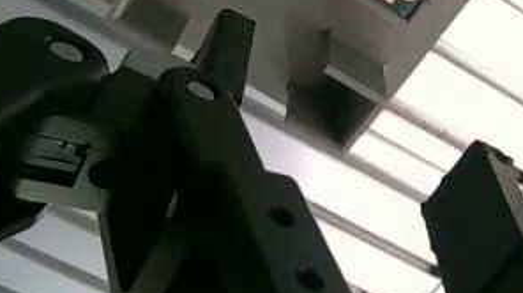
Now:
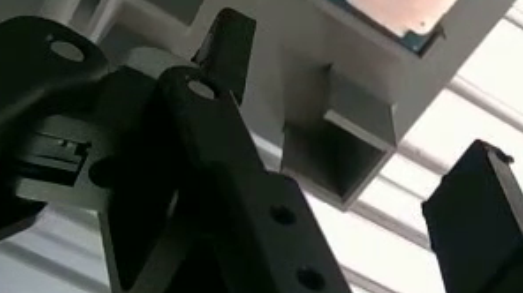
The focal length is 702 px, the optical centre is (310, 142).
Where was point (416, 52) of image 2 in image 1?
[404, 16]
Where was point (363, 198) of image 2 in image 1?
[356, 150]
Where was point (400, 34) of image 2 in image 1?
[390, 0]
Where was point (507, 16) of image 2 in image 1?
out of view
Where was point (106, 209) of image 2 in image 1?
on the gripper
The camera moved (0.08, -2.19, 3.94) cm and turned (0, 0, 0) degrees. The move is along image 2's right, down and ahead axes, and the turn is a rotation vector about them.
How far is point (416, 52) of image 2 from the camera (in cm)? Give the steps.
In image 1: (404, 16)
Lens distortion: small
With the camera's turn undone = (404, 16) rotated by (0, 0, 0) degrees = (404, 16)
Parallax in y = 16 - 52 = -36 px
Pixels from centre = 16 - 142 = -126 px
Depth = (focal length × move down - pixels from centre × move ahead) / parallax = (702 × (-2.19) - (-126) × 3.94) / (-36) = (-1537.38 - (-496.44)) / (-36) = -1040.94 / (-36) = 28.9 cm
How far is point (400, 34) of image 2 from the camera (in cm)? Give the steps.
In image 1: (390, 0)
Lens distortion: small
With the camera's turn undone = (390, 0) rotated by (0, 0, 0) degrees = (390, 0)
Parallax in y = 0 - 34 = -34 px
Pixels from centre = 0 - 142 = -142 px
Depth = (focal length × move down - pixels from centre × move ahead) / parallax = (702 × (-2.19) - (-142) × 3.94) / (-34) = (-1537.38 - (-559.48)) / (-34) = -977.9 / (-34) = 28.8 cm
